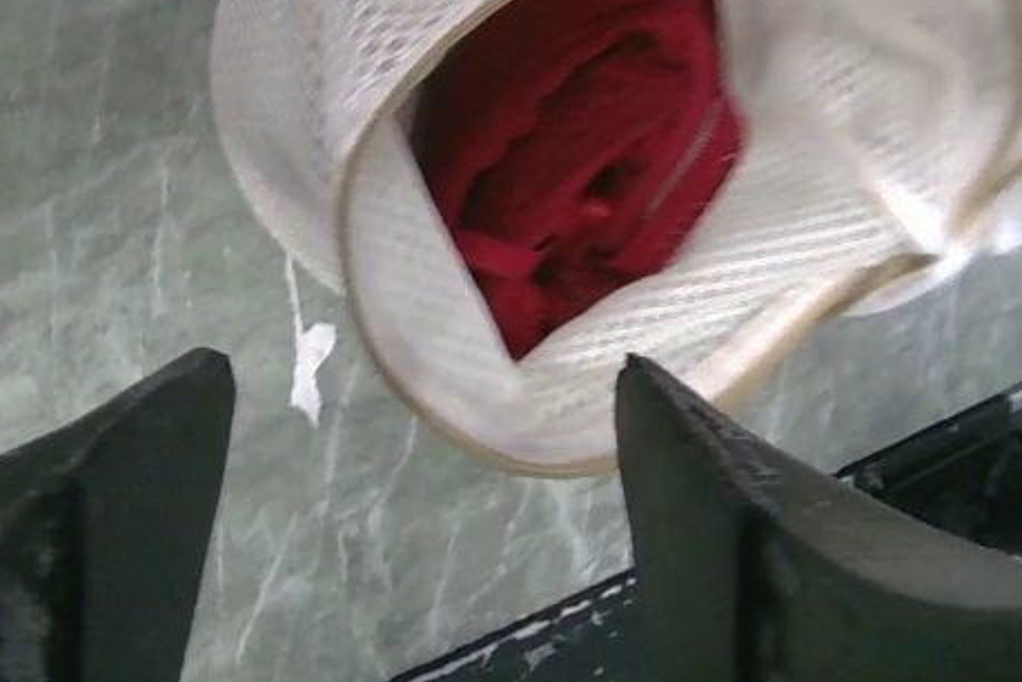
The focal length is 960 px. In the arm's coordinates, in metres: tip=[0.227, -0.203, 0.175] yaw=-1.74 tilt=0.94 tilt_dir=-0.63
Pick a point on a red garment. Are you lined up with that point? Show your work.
Red garment: at (577, 119)
Going straight down, the gripper lands at: (158, 278)
Gap right in the image ~ 0.073 m
Gap up in the image ~ 0.044 m
Image right, in the arm's axes = (cos(yaw), sin(yaw)) = (cos(-1.74), sin(-1.74)) = (-0.168, -0.986)
Image up, in the arm's axes = (-sin(yaw), cos(yaw)) = (0.986, -0.168)
Move = gap right * image right + gap up * image up = 0.073 * (-0.168, -0.986) + 0.044 * (0.986, -0.168) = (0.031, -0.079) m
Goal = tip + move = (0.227, -0.203) + (0.031, -0.079) = (0.258, -0.282) m
Distance to move = sqrt(0.031**2 + (-0.079)**2) = 0.085 m
Lined up (within 0.02 m)? 0.085 >= 0.02, so no
